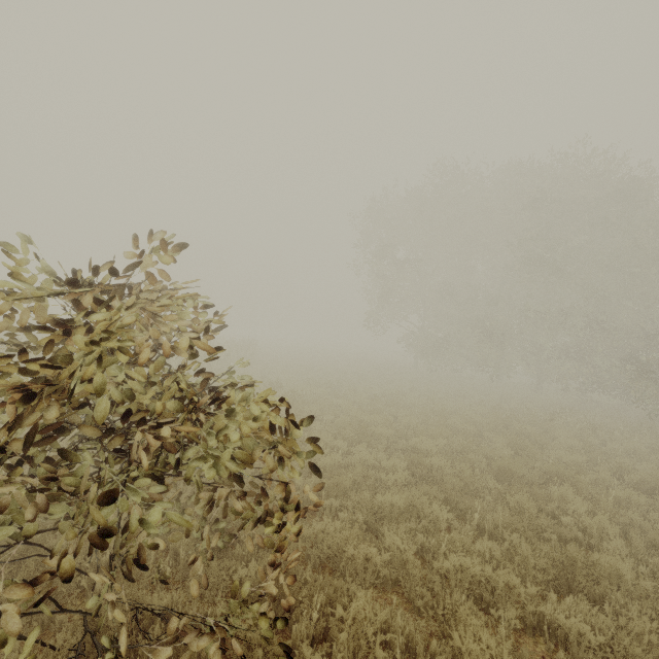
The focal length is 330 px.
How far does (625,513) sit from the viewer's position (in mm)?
7031

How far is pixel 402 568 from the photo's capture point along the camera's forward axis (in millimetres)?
4348

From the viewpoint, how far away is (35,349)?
312 cm

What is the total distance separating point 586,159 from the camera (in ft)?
68.0

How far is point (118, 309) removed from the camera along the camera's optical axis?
7.86 feet

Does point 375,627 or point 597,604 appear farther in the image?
point 597,604

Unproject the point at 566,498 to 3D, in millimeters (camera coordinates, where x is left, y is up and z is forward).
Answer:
(-4893, -3492, 6793)

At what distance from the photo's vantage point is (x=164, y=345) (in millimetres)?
2266

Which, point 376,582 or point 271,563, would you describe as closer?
point 271,563

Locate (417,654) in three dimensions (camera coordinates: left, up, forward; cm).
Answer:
(-86, -318, 322)

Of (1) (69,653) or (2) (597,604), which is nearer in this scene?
(1) (69,653)

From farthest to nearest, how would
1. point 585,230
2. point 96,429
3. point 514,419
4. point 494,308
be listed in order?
point 494,308 > point 585,230 > point 514,419 > point 96,429

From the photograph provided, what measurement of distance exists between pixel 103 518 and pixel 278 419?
1446mm

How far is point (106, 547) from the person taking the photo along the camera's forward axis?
1.82 meters

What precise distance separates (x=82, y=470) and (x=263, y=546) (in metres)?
1.97

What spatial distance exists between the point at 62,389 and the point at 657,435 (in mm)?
19738

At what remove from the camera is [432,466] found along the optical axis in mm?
7906

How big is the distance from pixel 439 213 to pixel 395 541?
2454 centimetres

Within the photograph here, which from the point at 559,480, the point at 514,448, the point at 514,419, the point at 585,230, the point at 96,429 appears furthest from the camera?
the point at 585,230

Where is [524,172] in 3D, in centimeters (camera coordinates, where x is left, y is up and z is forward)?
(-1374, 1106, 2320)

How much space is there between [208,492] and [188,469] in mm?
712

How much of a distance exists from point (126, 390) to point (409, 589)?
13.8ft
